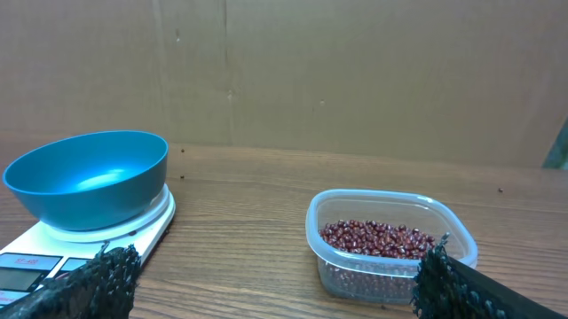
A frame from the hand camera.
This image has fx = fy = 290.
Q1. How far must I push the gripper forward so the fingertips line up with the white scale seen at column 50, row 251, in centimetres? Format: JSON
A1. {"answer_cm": 16.6}

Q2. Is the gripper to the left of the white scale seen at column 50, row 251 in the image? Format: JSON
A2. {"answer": false}

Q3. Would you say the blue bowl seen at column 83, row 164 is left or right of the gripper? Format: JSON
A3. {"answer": "left"}

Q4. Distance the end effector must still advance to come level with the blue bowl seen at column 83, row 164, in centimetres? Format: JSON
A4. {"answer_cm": 28.6}

